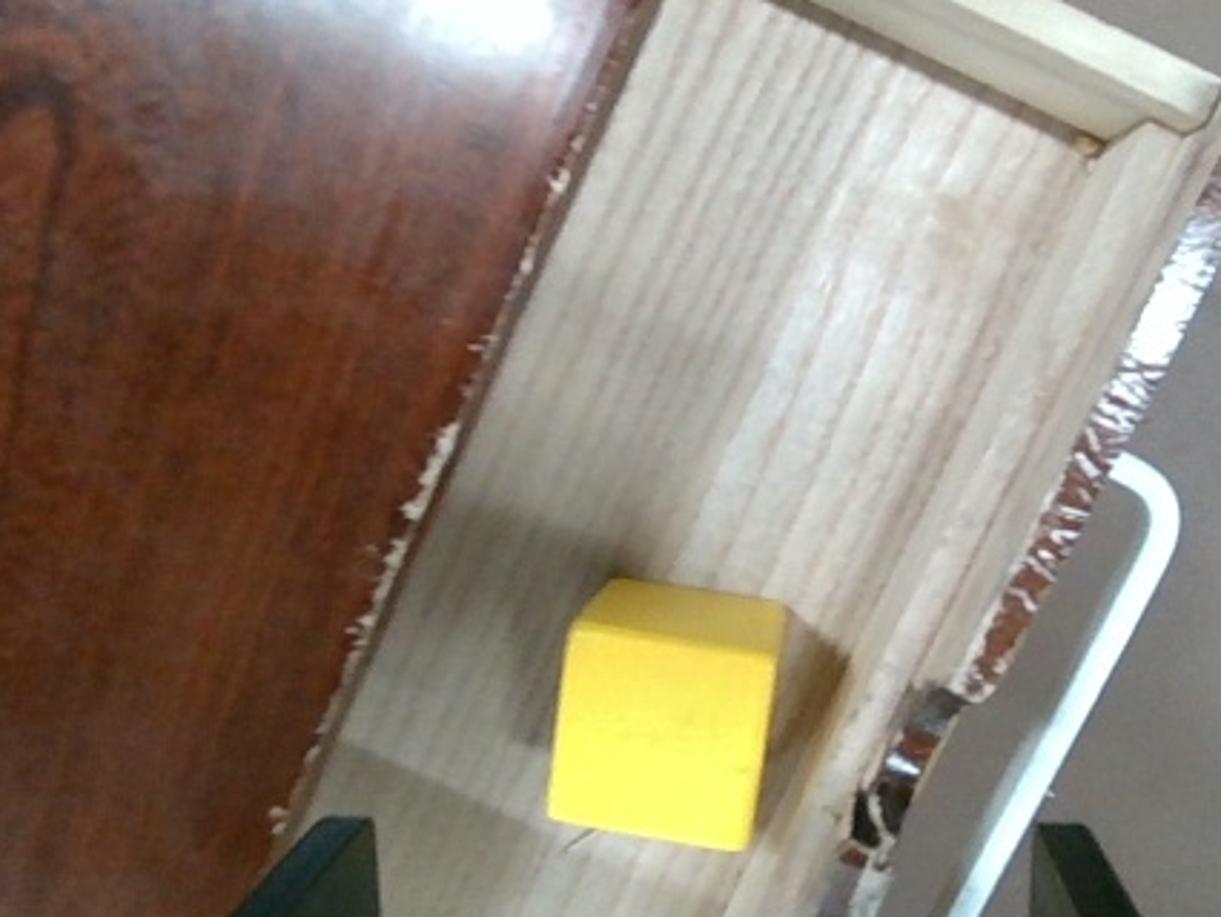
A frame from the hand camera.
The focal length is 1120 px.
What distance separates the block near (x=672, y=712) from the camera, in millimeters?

257 mm

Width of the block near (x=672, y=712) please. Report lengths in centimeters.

5.0 cm

